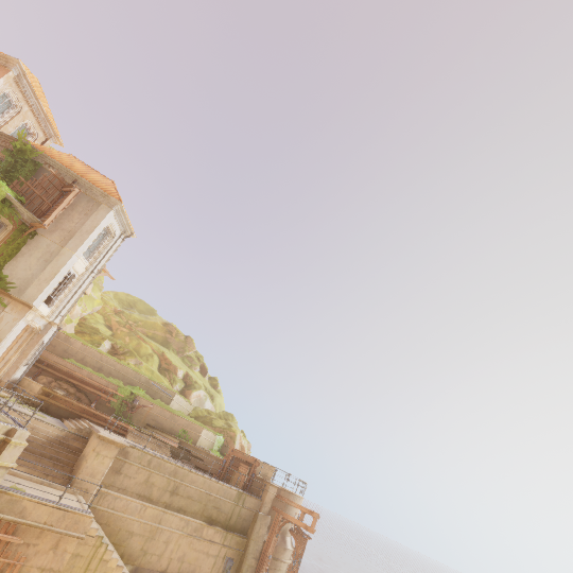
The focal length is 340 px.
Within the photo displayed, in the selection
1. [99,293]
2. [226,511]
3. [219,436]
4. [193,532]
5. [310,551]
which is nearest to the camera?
[193,532]

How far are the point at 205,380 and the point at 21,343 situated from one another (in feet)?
73.8

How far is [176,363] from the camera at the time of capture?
35423 millimetres

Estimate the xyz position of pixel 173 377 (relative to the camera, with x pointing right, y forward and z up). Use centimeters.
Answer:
(-1164, 3373, -935)

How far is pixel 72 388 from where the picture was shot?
2166 centimetres

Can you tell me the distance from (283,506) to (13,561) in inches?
600

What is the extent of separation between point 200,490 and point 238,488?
2763 millimetres

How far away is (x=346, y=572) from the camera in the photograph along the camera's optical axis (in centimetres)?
6782

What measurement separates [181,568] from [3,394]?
1304 centimetres

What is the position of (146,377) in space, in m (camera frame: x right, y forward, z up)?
(-11.12, 26.08, -7.25)

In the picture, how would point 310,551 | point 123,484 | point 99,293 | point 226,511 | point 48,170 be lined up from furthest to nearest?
point 310,551 > point 99,293 > point 48,170 > point 226,511 > point 123,484

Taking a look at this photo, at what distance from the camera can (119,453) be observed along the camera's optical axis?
15.9m

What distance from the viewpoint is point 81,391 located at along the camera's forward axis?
22.3 metres

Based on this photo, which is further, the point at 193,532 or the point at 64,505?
the point at 193,532

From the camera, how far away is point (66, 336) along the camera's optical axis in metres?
23.3

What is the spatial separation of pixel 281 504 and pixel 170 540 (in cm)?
766

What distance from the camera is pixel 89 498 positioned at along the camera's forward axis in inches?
563

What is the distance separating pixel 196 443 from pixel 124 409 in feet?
19.2

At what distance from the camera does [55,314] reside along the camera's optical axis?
827 inches

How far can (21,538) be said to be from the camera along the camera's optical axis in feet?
36.0

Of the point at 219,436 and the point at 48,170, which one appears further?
the point at 219,436

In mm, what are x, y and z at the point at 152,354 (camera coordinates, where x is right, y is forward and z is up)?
(-13699, 33488, -7025)

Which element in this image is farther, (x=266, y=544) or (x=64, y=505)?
(x=266, y=544)
